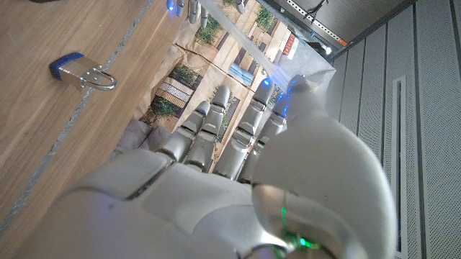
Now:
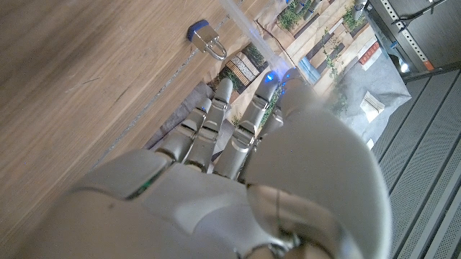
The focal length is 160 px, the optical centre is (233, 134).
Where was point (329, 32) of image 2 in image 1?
[248, 36]
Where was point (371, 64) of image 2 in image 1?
[294, 53]
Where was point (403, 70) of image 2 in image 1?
[327, 52]
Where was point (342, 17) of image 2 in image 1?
[255, 21]
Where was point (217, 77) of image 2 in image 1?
[149, 109]
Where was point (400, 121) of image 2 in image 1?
[340, 93]
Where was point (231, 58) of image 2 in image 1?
[159, 86]
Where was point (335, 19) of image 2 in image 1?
[250, 24]
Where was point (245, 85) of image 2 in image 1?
[182, 107]
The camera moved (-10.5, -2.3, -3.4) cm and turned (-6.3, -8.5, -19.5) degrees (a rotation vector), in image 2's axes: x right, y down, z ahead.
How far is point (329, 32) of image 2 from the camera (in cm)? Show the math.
In image 1: (248, 36)
Lens distortion: small, but non-square pixels can throw off triangulation
Estimated depth ≈ 78.7 cm
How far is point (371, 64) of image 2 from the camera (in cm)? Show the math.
In image 1: (294, 53)
Lens distortion: small, but non-square pixels can throw off triangulation
Estimated depth ≈ 84.0 cm
